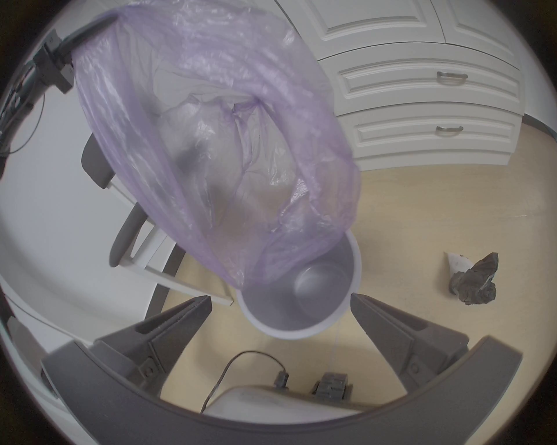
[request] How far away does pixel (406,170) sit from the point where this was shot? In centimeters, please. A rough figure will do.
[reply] 46
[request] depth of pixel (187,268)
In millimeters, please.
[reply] 812
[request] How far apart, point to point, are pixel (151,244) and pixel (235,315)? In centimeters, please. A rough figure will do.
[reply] 39
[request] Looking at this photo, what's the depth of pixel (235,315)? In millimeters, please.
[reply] 498
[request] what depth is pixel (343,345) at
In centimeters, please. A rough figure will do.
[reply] 30
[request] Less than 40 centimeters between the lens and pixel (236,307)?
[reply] no
